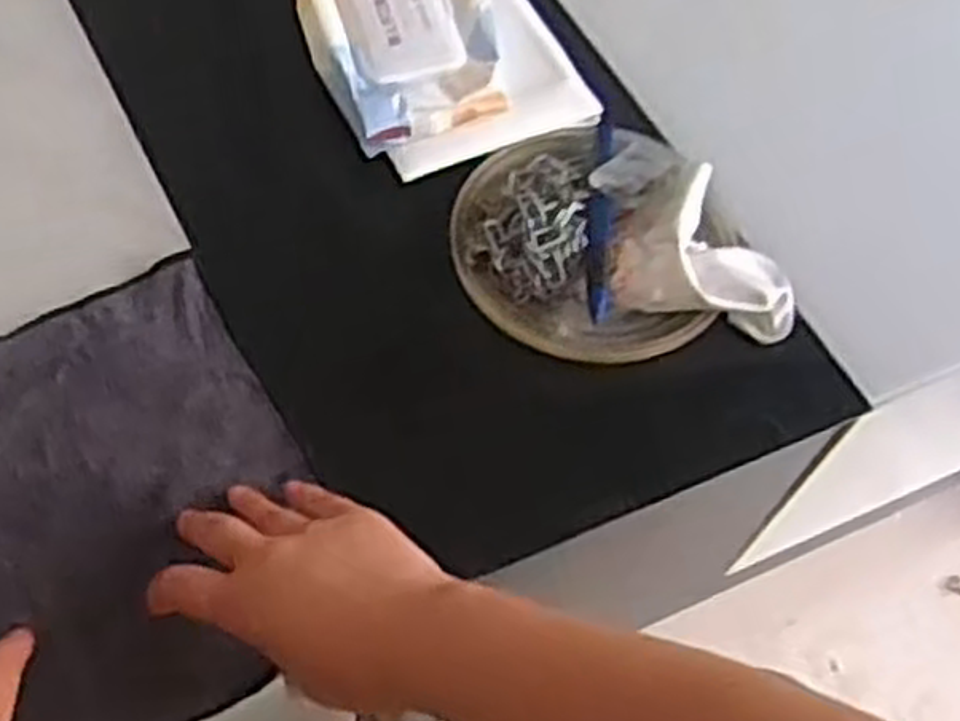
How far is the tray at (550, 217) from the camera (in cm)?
61.7
